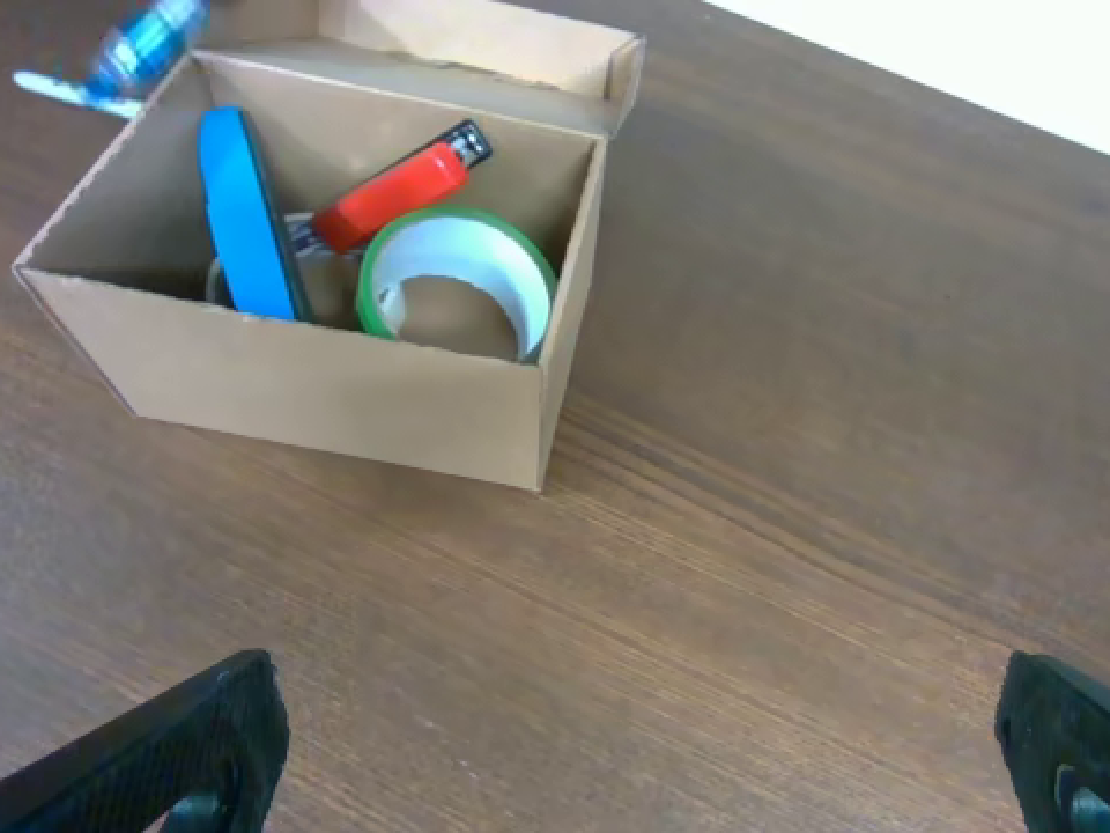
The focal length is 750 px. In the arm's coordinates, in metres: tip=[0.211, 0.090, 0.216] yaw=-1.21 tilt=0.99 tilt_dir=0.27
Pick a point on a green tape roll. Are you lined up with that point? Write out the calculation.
Green tape roll: pixel (456, 244)
Going straight down, the gripper lands at: (561, 816)
Offset right in the image ≈ -0.070 m
Offset up in the image ≈ 0.238 m
Image right, in the arm's axes = (cos(yaw), sin(yaw)) = (cos(-1.21), sin(-1.21)) = (0.353, -0.936)
Image up, in the arm's axes = (-sin(yaw), cos(yaw)) = (0.936, 0.353)
Move = offset right × image right + offset up × image up = -0.070 × (0.353, -0.936) + 0.238 × (0.936, 0.353) = (0.198, 0.150) m
Target = tip + move = (0.211, 0.090) + (0.198, 0.150) = (0.409, 0.240) m
Distance to move = √(0.198² + 0.150²) = 0.248 m
Lined up (within 0.02 m)? 0.248 ≥ 0.02, so no
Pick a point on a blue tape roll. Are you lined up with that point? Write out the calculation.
Blue tape roll: pixel (250, 239)
Going straight down, the gripper lands at: (561, 816)
Offset right in the image ≈ -0.147 m
Offset up in the image ≈ 0.203 m
Image right, in the arm's axes = (cos(yaw), sin(yaw)) = (cos(-1.21), sin(-1.21)) = (0.353, -0.936)
Image up, in the arm's axes = (-sin(yaw), cos(yaw)) = (0.936, 0.353)
Move = offset right × image right + offset up × image up = -0.147 × (0.353, -0.936) + 0.203 × (0.936, 0.353) = (0.138, 0.209) m
Target = tip + move = (0.211, 0.090) + (0.138, 0.209) = (0.349, 0.299) m
Distance to move = √(0.138² + 0.209²) = 0.250 m
Lined up (within 0.02 m)? 0.250 ≥ 0.02, so no
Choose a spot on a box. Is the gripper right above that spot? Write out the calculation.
Box: pixel (354, 72)
Going straight down, the gripper lands at: (561, 816)
Offset right in the image ≈ -0.126 m
Offset up in the image ≈ 0.307 m
Image right, in the arm's axes = (cos(yaw), sin(yaw)) = (cos(-1.21), sin(-1.21)) = (0.353, -0.936)
Image up, in the arm's axes = (-sin(yaw), cos(yaw)) = (0.936, 0.353)
Move = offset right × image right + offset up × image up = -0.126 × (0.353, -0.936) + 0.307 × (0.936, 0.353) = (0.243, 0.226) m
Target = tip + move = (0.211, 0.090) + (0.243, 0.226) = (0.454, 0.316) m
Distance to move = √(0.243² + 0.226²) = 0.332 m
Lined up (within 0.02 m)? 0.332 ≥ 0.02, so no
